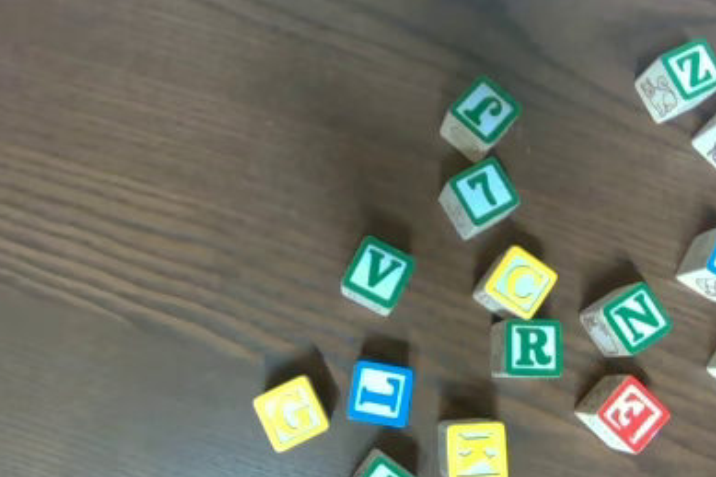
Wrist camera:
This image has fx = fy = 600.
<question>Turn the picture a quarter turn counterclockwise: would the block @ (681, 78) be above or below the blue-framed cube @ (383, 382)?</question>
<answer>above</answer>
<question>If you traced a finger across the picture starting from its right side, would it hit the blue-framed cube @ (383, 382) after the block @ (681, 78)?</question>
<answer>yes</answer>
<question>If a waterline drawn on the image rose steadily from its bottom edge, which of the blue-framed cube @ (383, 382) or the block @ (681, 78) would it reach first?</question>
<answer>the blue-framed cube</answer>
